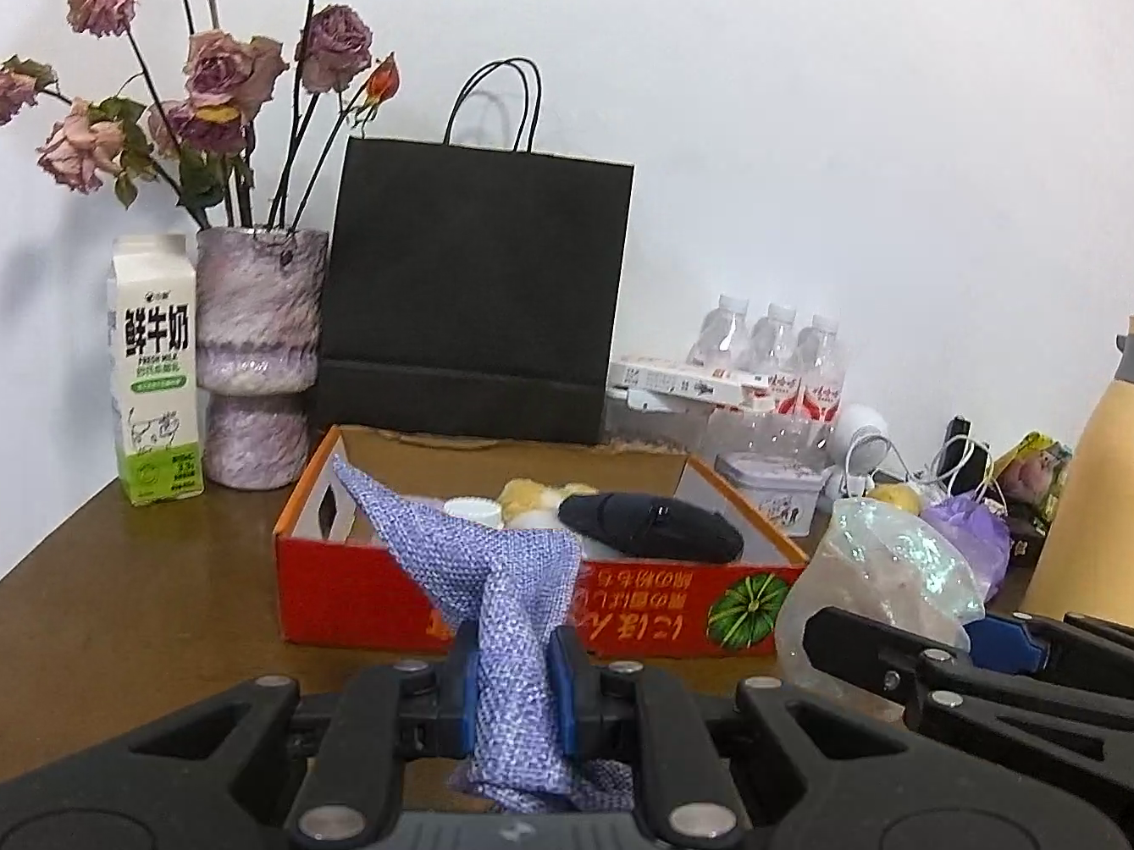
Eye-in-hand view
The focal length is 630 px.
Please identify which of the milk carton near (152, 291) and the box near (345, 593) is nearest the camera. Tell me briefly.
Closer: the box
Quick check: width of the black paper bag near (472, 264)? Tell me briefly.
Just about 24.8 centimeters.
